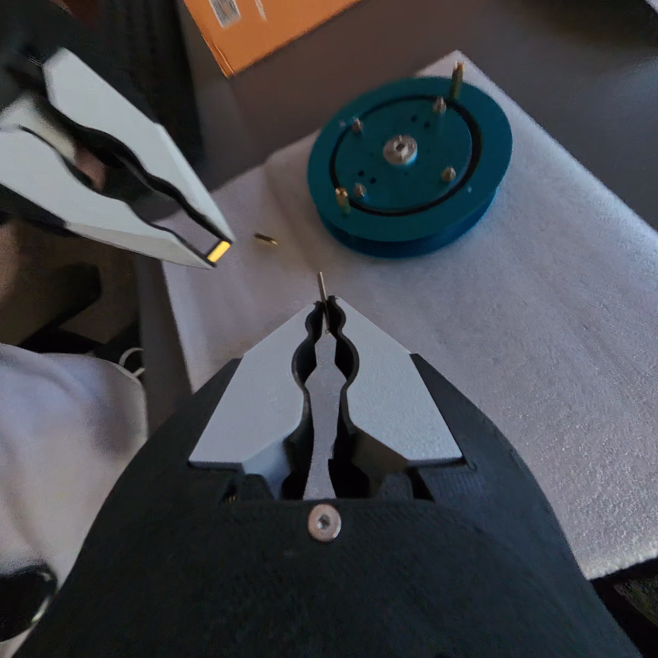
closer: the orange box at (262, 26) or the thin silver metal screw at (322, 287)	The thin silver metal screw
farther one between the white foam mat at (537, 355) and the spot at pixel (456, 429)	The white foam mat at (537, 355)
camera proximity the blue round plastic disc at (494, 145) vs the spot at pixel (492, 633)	The spot at pixel (492, 633)
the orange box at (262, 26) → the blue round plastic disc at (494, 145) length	244 mm
